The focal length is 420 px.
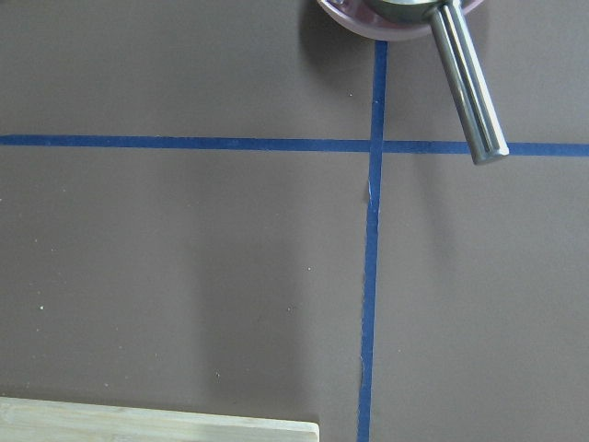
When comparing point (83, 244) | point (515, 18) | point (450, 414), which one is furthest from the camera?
point (83, 244)

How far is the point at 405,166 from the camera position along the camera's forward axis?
1.137 feet

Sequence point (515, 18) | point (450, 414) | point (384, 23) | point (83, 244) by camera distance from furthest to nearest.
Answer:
point (83, 244), point (450, 414), point (515, 18), point (384, 23)

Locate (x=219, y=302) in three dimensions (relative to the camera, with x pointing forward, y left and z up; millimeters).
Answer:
(370, 66, -72)

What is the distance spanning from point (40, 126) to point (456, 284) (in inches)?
15.12

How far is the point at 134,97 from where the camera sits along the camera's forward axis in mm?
365

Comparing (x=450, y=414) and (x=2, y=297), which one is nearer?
(x=450, y=414)

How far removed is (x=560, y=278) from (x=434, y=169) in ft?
0.44

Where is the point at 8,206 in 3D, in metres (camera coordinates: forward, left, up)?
(0.383, 0.259, 0.012)

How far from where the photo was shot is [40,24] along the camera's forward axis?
36.9 cm

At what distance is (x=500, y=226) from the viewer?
1.123 ft

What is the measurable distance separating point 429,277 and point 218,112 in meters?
0.22

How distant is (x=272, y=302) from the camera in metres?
0.36

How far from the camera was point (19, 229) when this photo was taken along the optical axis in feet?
1.26

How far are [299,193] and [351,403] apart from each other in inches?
7.28

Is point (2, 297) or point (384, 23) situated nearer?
point (384, 23)

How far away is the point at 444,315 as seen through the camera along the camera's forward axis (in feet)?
1.15

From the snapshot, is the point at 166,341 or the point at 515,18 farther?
the point at 166,341

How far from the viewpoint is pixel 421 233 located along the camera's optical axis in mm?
349

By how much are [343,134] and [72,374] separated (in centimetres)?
32.5

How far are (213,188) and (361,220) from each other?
0.422ft

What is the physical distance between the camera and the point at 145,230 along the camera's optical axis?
0.37 metres

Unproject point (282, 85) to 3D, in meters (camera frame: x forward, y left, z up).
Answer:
(0.352, 0.011, 0.111)
